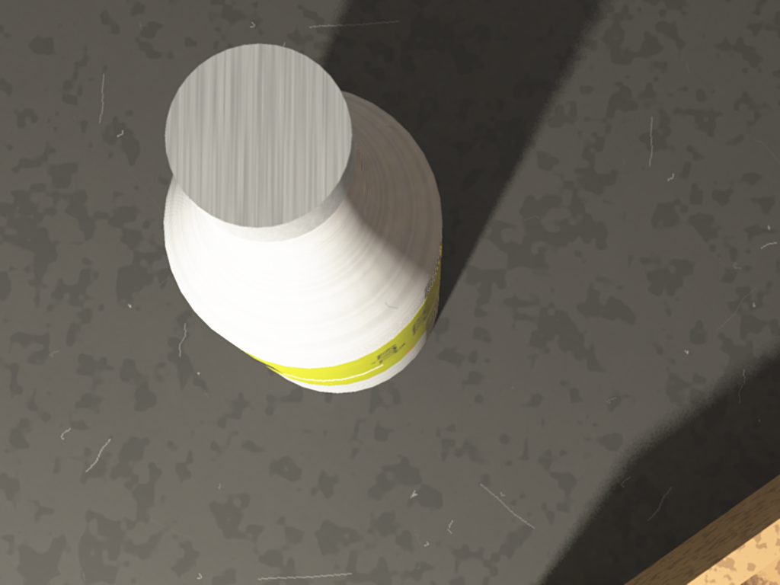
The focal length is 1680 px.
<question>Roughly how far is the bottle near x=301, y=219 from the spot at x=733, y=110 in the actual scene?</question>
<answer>Looks like 263 mm.</answer>
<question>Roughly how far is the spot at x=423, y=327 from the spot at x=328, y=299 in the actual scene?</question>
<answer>Looks like 108 mm.</answer>
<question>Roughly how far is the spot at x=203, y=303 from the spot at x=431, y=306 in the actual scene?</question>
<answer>Looks like 88 mm.</answer>
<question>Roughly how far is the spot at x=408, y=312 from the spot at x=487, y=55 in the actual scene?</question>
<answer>Looks like 166 mm.</answer>
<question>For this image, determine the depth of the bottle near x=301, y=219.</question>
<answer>The camera is 270 mm from the bottle near x=301, y=219.</answer>
